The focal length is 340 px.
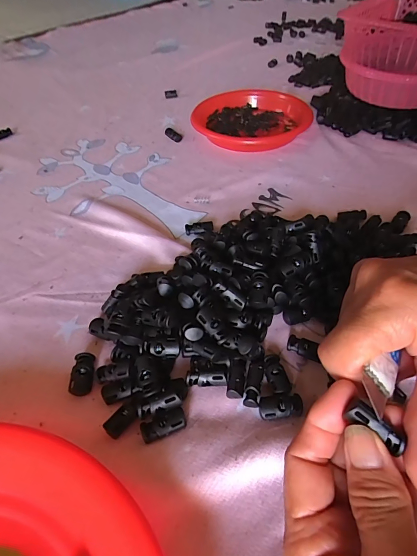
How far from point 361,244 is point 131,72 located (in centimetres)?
55.8

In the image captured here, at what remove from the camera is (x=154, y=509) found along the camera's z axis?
19.2 cm

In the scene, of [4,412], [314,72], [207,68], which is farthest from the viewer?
[207,68]

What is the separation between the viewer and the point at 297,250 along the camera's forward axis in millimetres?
275

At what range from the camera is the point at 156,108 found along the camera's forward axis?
21.22 inches

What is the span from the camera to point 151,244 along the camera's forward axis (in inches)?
12.83

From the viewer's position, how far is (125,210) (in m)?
0.369

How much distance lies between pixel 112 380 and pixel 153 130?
37.7 centimetres

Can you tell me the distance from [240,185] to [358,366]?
10.79 inches

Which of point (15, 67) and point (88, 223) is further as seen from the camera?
point (15, 67)

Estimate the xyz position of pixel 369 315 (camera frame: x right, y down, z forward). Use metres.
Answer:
(0.078, 0.018, 0.161)

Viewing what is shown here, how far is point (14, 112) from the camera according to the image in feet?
1.775

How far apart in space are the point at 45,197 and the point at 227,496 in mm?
351

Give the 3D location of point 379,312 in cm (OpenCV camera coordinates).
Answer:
(8.1, 1.6, 15.7)

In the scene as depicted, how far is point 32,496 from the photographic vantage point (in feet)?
0.631

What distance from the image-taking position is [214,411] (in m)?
0.226

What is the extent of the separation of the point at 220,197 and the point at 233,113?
0.197 m

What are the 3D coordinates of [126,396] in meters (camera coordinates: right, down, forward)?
(-0.053, 0.078, 0.231)

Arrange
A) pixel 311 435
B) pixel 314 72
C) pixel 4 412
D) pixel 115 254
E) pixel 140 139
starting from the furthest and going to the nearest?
1. pixel 314 72
2. pixel 140 139
3. pixel 115 254
4. pixel 4 412
5. pixel 311 435

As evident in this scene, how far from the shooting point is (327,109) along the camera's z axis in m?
0.472

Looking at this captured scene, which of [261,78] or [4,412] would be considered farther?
[261,78]

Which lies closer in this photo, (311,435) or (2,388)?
(311,435)

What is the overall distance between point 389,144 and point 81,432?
0.459m
